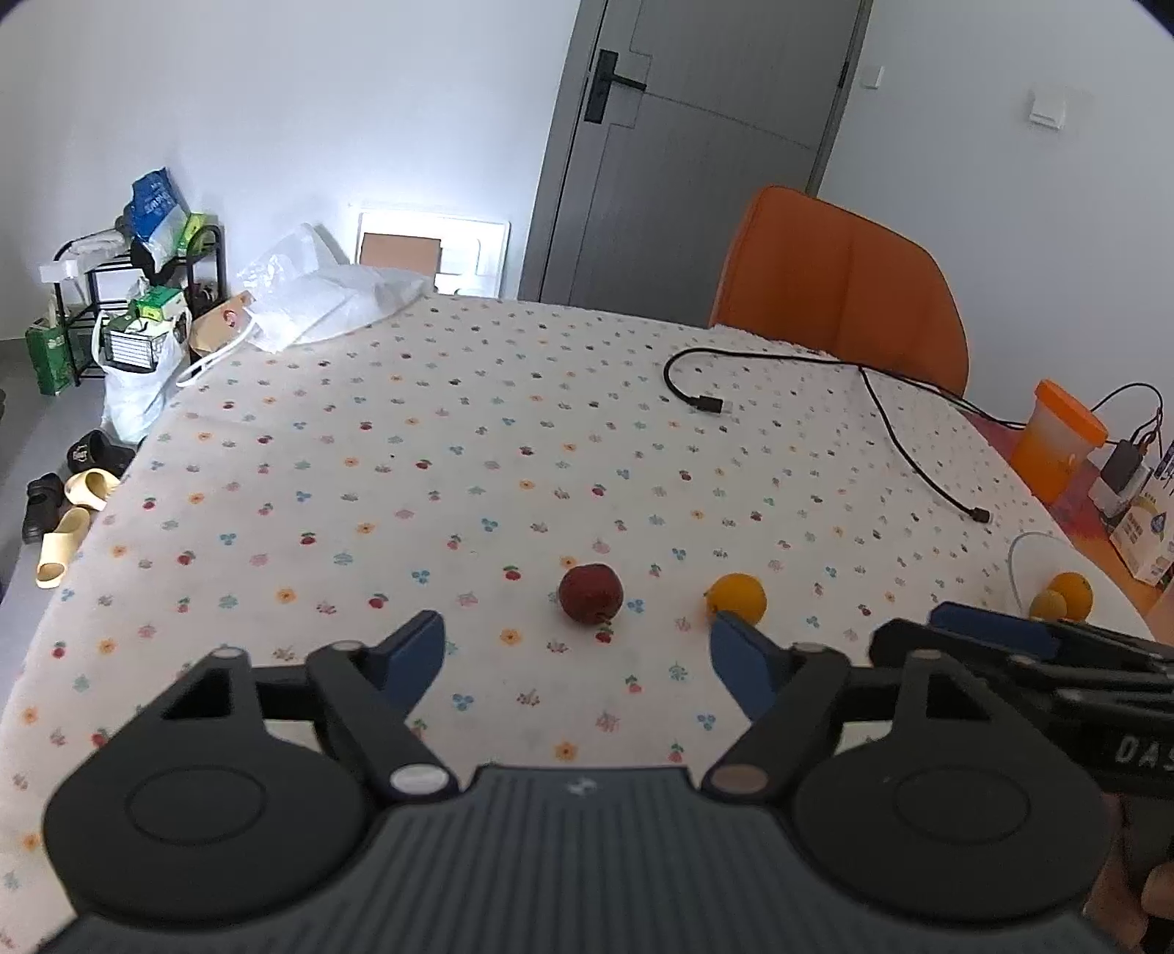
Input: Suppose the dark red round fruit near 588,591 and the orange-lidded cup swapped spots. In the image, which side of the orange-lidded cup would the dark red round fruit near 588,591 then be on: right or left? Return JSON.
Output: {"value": "right"}
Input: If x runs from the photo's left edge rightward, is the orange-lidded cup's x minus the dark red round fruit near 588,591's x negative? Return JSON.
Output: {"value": "no"}
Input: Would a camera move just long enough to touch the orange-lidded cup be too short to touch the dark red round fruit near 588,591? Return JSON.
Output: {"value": "no"}
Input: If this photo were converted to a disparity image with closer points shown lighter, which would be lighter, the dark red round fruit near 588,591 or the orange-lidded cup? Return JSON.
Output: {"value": "the dark red round fruit"}
